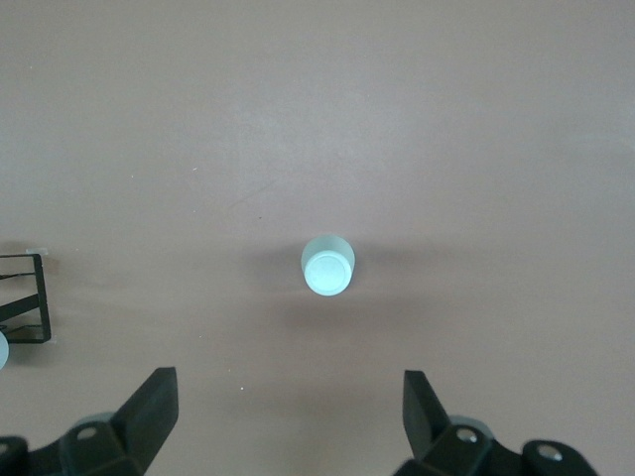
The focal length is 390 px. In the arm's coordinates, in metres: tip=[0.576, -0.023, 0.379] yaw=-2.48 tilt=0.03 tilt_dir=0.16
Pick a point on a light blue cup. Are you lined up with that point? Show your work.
Light blue cup: pixel (327, 255)
Spot straight below the gripper: (314, 264)
Gap right in the image ≈ 0.016 m
Gap up in the image ≈ 0.011 m
Image right, in the arm's axes = (cos(yaw), sin(yaw)) = (cos(-2.48), sin(-2.48)) = (-0.789, -0.614)
Image up, in the arm's axes = (-sin(yaw), cos(yaw)) = (0.614, -0.789)
Move = gap right × image right + gap up × image up = 0.016 × (-0.789, -0.614) + 0.011 × (0.614, -0.789) = (-0.006, -0.019) m
Target = tip + move = (0.576, -0.023) + (-0.006, -0.019) = (0.570, -0.042) m
Length of the move = √((-0.006)² + (-0.019)²) = 0.01992 m
Lined up (within 0.02 m)? 0.01992 < 0.02, so yes
